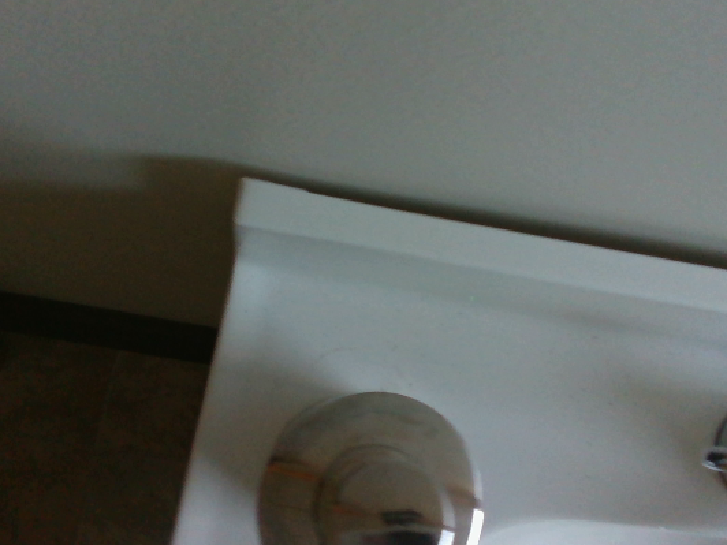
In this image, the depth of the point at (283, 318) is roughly 38 cm.
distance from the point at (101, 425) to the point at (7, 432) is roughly 12 cm
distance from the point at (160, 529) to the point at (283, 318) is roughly 87 cm
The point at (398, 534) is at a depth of 18 cm.
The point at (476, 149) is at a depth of 27 cm.
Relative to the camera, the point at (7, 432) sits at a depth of 115 cm.
